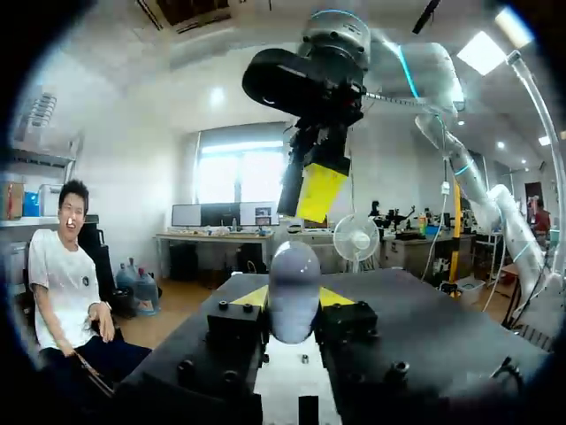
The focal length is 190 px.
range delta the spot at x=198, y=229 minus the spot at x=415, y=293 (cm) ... 205
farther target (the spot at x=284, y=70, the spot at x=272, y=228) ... spot at x=272, y=228
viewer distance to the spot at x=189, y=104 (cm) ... 200
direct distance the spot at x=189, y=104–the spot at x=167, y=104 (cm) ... 35
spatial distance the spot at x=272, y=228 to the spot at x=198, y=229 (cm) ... 110
